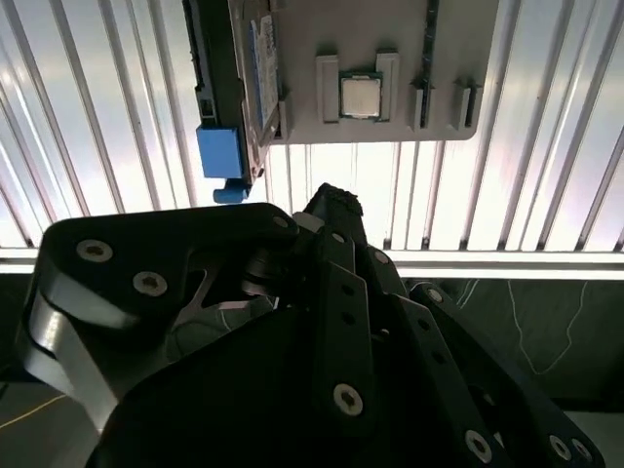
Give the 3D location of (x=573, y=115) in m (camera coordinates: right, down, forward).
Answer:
(0.229, -0.101, 0.332)

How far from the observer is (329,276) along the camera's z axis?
94 mm

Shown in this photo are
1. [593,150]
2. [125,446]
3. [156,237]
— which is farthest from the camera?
[593,150]

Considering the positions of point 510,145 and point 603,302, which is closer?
point 510,145

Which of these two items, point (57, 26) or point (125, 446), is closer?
point (125, 446)

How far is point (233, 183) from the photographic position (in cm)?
20.8

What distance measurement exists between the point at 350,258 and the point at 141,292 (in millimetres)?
62

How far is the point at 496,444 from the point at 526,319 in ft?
5.568

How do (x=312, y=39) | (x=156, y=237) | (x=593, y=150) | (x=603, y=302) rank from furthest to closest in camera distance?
(x=603, y=302) → (x=593, y=150) → (x=312, y=39) → (x=156, y=237)

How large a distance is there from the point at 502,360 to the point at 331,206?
7.9 centimetres

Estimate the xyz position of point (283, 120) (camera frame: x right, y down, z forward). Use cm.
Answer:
(-2.1, -8.7, 30.3)

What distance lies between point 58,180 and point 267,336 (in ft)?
1.329

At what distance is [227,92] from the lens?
0.185m

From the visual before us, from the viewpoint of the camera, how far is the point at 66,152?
37.5cm

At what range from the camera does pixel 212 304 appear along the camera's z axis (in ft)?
0.334

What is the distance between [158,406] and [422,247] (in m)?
0.385

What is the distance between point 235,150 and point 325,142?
165 millimetres

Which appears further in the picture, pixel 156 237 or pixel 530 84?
pixel 530 84

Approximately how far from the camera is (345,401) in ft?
0.214

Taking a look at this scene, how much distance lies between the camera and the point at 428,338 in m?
0.089

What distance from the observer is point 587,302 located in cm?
143.4

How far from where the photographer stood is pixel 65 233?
73 millimetres

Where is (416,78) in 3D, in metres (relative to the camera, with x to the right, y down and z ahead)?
(0.087, -0.125, 0.314)
